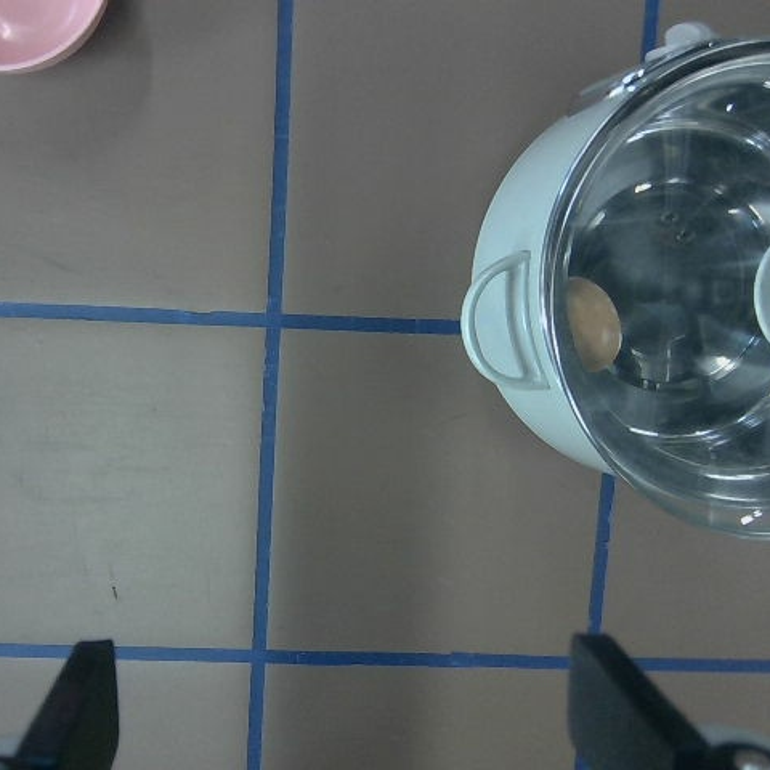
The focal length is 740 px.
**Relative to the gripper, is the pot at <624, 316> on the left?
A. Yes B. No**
B.

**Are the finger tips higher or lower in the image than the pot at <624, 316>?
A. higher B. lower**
B.

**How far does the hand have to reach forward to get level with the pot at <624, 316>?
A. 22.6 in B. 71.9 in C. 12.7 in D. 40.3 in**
C.

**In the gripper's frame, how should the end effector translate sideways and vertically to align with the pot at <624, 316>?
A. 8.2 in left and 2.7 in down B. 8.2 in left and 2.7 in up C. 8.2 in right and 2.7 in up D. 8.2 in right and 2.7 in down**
C.

